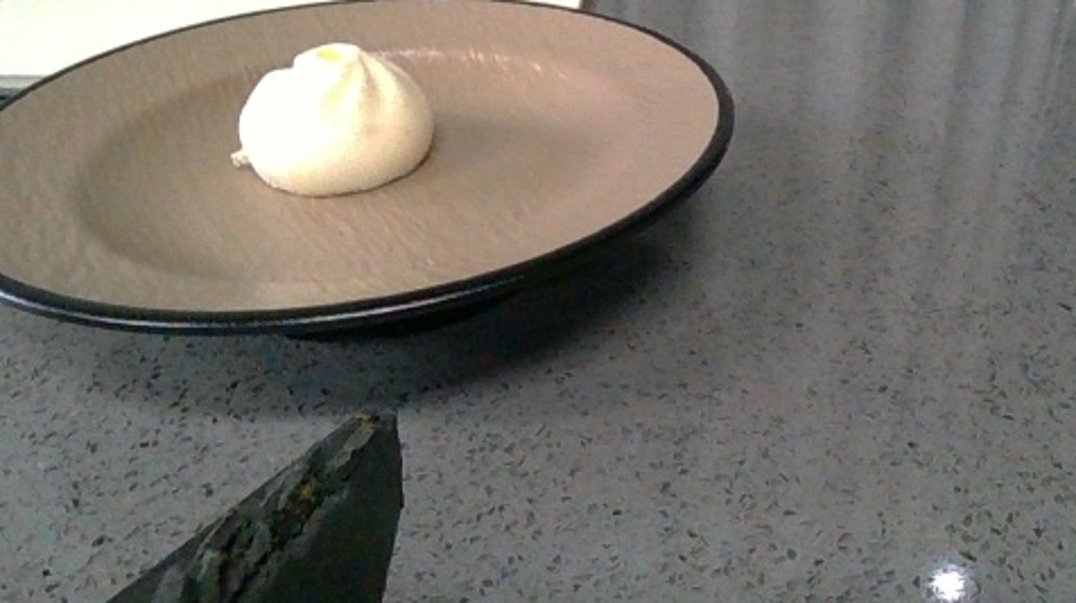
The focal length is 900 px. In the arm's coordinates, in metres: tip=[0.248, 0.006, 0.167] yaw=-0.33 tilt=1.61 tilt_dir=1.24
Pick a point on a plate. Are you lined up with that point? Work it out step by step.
Plate: at (102, 208)
Where the gripper would land if lowered straight down: below the image
Offset right in the image ≈ -0.174 m
Offset up in the image ≈ 0.151 m
Image right, in the arm's axes = (cos(yaw), sin(yaw)) = (cos(-0.33), sin(-0.33)) = (0.946, -0.324)
Image up, in the arm's axes = (-sin(yaw), cos(yaw)) = (0.324, 0.946)
Move = offset right * image right + offset up * image up = -0.174 * (0.946, -0.324) + 0.151 * (0.324, 0.946) = (-0.116, 0.199) m
New position = tip + move = (0.248, 0.006) + (-0.116, 0.199) = (0.132, 0.205) m
Length of the move = sqrt((-0.116)^2 + 0.199^2) = 0.230 m
Lined up (within 0.02 m)? 0.230 >= 0.02, so no
